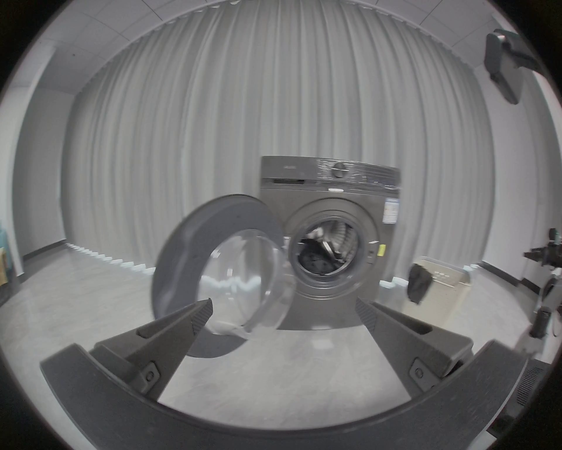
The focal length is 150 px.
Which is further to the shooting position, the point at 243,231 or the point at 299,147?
the point at 299,147

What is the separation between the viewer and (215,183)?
94.6 centimetres

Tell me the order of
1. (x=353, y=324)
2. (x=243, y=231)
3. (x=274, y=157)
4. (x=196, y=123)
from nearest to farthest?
1. (x=243, y=231)
2. (x=274, y=157)
3. (x=353, y=324)
4. (x=196, y=123)

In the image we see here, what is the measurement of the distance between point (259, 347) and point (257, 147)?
1.185m

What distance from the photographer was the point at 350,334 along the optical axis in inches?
26.32

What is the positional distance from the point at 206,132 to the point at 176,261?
995 millimetres

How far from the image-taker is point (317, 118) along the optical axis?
3.087 feet

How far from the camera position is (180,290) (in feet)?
0.756

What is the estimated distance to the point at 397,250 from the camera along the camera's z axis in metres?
1.024

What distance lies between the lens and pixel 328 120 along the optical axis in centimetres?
90.2

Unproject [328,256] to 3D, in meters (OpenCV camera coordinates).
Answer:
(0.277, 0.190, 0.857)

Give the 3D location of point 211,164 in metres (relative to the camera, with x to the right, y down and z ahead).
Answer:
(-0.466, -0.400, 0.919)

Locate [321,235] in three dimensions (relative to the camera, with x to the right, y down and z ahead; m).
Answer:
(0.245, 0.065, 0.896)

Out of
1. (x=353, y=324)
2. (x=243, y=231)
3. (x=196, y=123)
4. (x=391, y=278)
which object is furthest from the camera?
(x=391, y=278)

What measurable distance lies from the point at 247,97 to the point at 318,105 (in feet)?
1.668

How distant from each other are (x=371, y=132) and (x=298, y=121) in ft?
1.669

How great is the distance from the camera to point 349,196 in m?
0.555

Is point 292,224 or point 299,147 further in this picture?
point 299,147

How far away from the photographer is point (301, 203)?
0.571 meters

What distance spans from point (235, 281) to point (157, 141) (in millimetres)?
1262

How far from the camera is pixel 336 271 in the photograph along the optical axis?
2.361 ft

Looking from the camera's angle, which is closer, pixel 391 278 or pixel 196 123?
pixel 196 123

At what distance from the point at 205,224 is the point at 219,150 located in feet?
2.762
